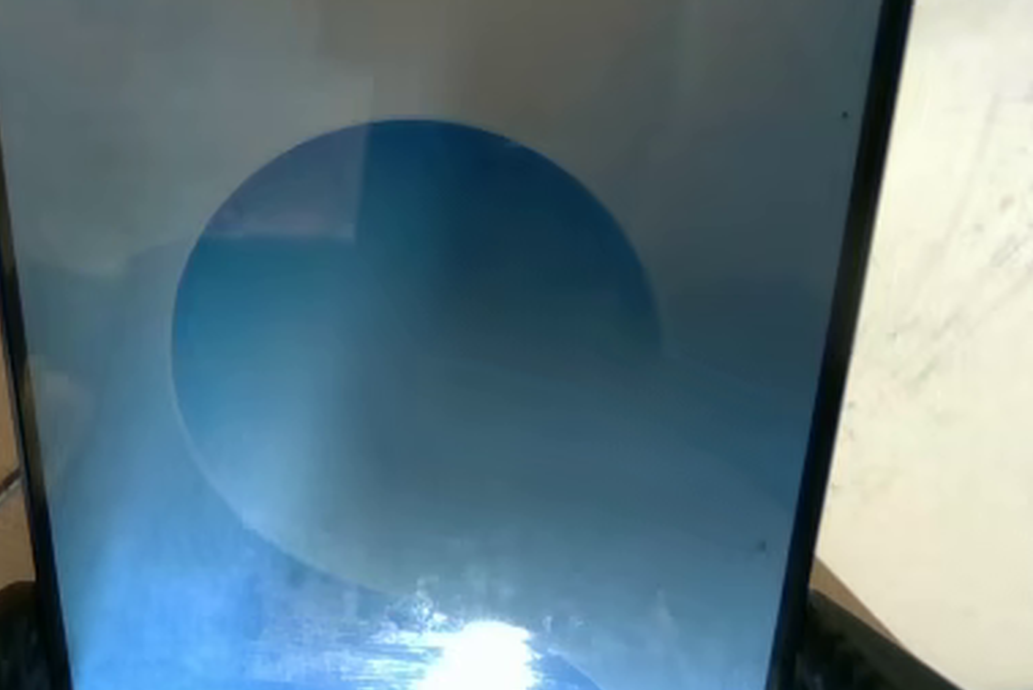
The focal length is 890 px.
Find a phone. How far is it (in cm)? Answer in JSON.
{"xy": [432, 91], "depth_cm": 7.2}
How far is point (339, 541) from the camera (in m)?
0.085
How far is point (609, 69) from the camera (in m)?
0.072
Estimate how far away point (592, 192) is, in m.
0.075
